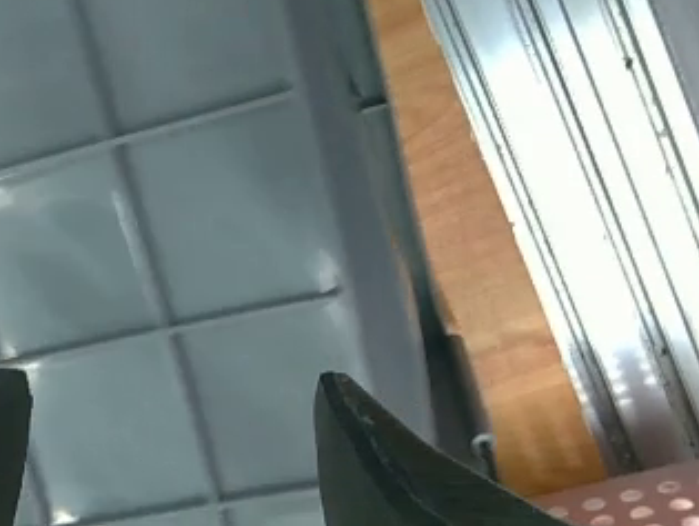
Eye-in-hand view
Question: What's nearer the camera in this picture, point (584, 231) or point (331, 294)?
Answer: Point (331, 294)

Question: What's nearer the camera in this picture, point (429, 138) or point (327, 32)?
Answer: Point (327, 32)

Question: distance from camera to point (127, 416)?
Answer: 22.0 centimetres

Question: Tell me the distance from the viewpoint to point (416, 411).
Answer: 22.6 centimetres

